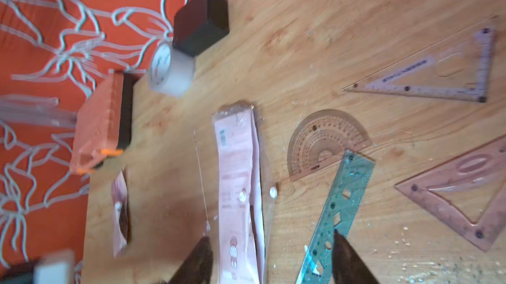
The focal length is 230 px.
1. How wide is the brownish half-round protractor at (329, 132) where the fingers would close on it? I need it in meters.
0.057
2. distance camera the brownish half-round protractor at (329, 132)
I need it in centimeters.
25.5
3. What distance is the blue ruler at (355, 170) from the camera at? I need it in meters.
0.231
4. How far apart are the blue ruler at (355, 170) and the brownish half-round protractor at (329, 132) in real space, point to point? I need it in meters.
0.046
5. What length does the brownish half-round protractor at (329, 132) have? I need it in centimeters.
8.9
